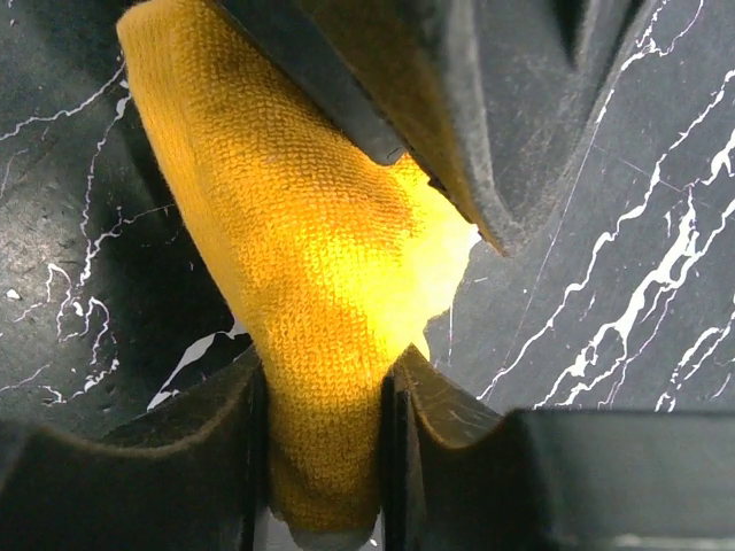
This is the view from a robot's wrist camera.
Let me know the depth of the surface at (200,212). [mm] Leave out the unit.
110

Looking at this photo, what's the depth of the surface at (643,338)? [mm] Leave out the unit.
226

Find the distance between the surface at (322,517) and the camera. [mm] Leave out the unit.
109

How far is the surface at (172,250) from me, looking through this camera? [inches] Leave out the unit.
5.4

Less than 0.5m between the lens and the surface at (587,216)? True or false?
true

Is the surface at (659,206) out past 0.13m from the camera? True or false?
true

